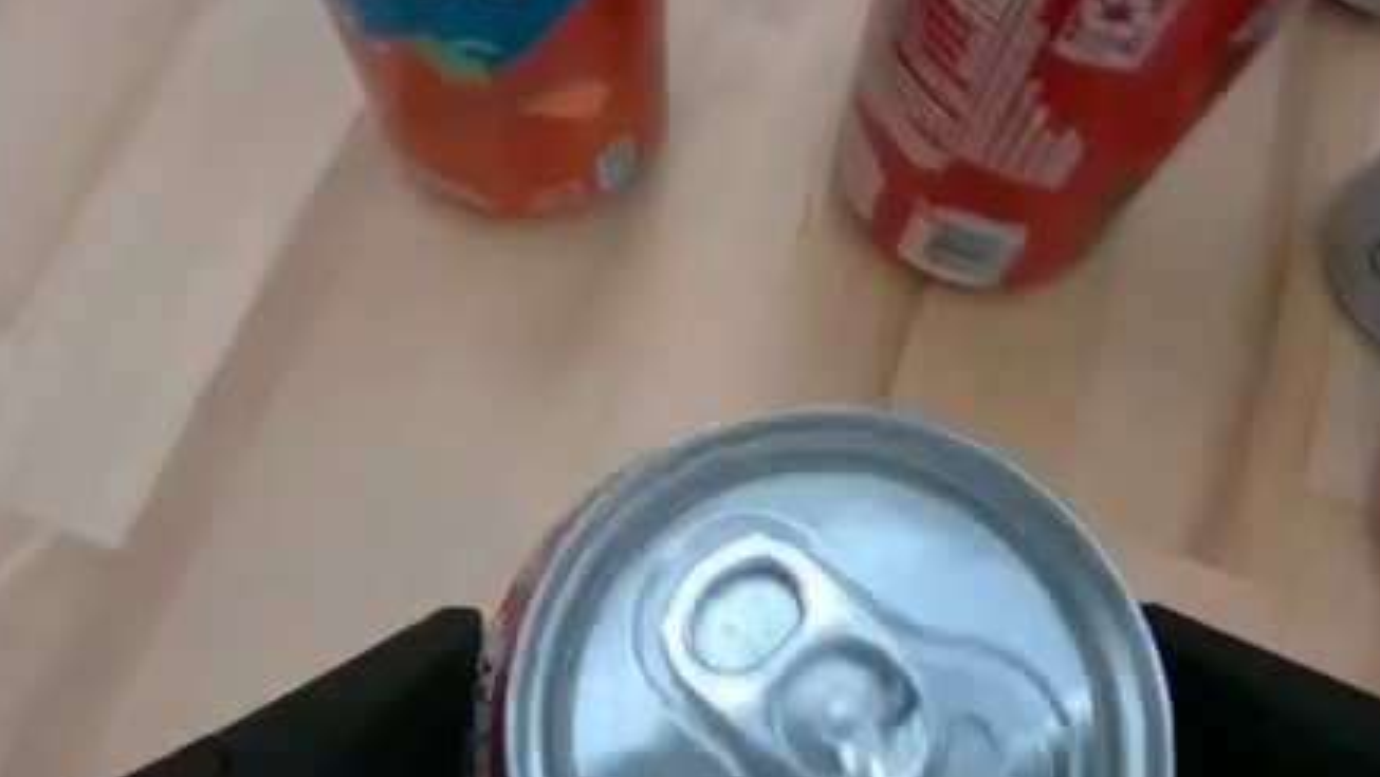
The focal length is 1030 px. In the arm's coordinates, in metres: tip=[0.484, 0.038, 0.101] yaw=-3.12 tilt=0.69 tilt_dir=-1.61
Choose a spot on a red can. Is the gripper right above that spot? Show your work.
Red can: at (835, 718)
Spot straight below the gripper: (811, 644)
Offset right in the picture ≈ -0.001 m
Offset up in the picture ≈ -0.010 m
Picture right, in the arm's axes = (cos(yaw), sin(yaw)) = (cos(-3.12), sin(-3.12)) = (-1.000, -0.022)
Picture up, in the arm's axes = (-sin(yaw), cos(yaw)) = (0.022, -1.000)
Move = offset right · picture right + offset up · picture up = -0.001 · (-1.000, -0.022) + (-0.010) · (0.022, -1.000) = (0.001, 0.010) m
New position = tip + move = (0.484, 0.038) + (0.001, 0.010) = (0.485, 0.048) m
Distance to move = √(0.001² + 0.010²) = 0.010 m
Lined up (within 0.02 m)? 0.010 < 0.02, so yes
